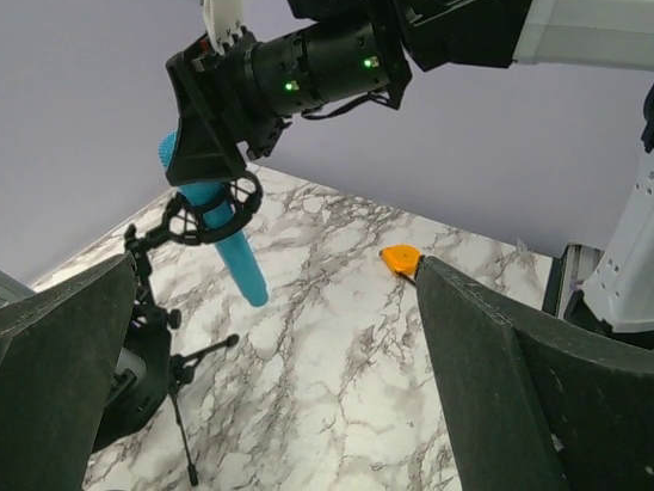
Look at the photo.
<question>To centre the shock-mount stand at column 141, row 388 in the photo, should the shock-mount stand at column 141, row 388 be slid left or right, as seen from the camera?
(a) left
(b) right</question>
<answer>(b) right</answer>
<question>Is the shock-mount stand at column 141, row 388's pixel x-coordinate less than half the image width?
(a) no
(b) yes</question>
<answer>(b) yes</answer>
